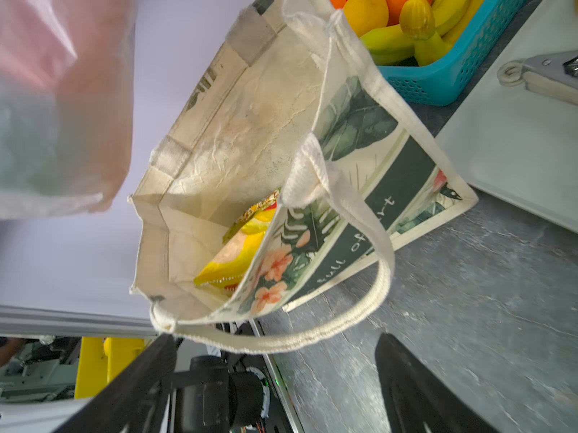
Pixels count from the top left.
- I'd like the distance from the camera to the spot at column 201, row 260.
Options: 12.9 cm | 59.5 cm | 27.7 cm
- 27.7 cm
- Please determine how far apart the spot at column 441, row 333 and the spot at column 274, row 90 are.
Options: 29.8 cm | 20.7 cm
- 29.8 cm
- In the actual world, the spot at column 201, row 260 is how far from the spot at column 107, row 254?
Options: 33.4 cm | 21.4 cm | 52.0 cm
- 33.4 cm
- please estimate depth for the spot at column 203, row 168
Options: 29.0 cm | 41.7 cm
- 29.0 cm
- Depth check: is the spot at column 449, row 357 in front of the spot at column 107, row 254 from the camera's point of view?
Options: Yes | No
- Yes
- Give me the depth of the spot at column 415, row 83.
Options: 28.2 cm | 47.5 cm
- 28.2 cm
